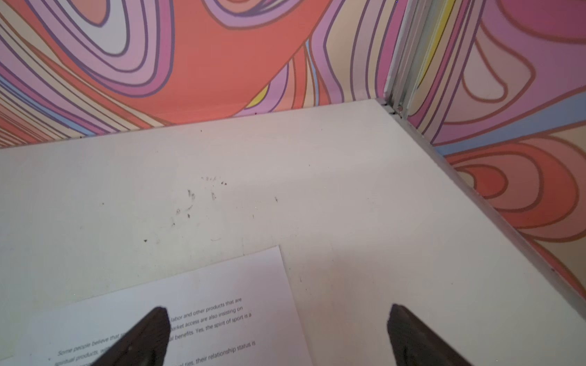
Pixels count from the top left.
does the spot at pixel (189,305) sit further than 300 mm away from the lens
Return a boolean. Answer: False
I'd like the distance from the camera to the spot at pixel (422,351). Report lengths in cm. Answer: 7.5
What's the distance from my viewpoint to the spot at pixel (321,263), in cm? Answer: 21.2
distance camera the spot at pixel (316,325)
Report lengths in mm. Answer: 178
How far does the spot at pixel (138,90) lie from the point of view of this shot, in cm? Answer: 35.8
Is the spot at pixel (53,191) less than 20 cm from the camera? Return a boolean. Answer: False
